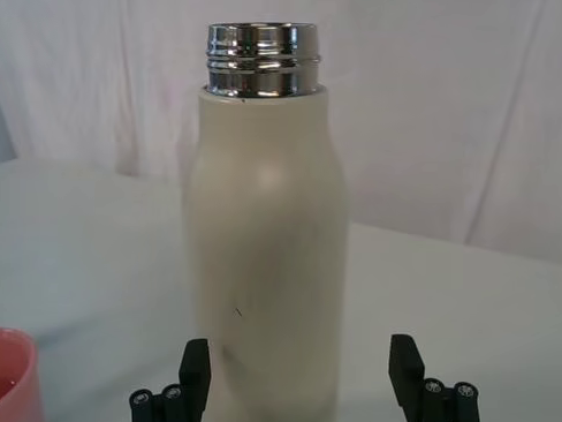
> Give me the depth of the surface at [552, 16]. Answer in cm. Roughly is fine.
around 42 cm
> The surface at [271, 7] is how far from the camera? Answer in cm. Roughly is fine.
around 55 cm
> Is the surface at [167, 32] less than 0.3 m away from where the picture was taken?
no
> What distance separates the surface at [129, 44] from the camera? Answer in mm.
around 674 mm
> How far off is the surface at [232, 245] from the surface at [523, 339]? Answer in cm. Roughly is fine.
around 29 cm
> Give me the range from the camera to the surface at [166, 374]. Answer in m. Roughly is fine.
around 0.32 m
